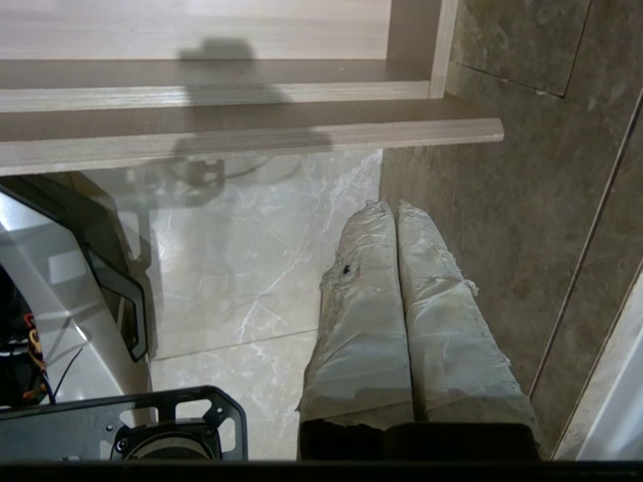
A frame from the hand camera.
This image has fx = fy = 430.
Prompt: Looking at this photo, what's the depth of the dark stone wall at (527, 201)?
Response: 19.0 inches

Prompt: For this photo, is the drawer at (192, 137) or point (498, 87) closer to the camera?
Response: the drawer at (192, 137)

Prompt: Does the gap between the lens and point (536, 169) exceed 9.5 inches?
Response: yes

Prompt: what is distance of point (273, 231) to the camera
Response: 36.3 inches

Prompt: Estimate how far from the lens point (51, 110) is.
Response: 14.8 inches

